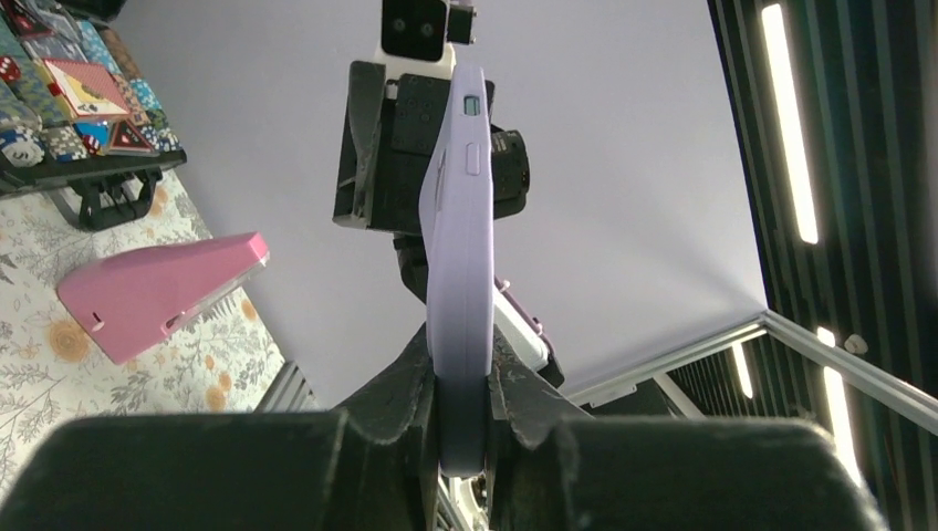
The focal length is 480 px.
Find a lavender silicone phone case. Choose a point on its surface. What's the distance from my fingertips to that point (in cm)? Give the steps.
Where the fingertips would meet: at (464, 330), depth ≈ 14.9 cm
Lavender silicone phone case: at (457, 181), depth ≈ 10.6 cm
Ahead = object depth - fingertip depth = 10.6 - 14.9 = -4.3 cm
Right of the fingertips ≈ -0.1 cm
Down from the fingertips ≈ -3.8 cm
Straight-line distance = sqrt(ahead^2 + right^2 + down^2) = sqrt((-4.3)^2 + (-0.1)^2 + (-3.8)^2) = 5.7 cm
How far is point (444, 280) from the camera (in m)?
0.097
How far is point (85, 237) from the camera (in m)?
0.560
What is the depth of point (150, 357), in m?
0.584
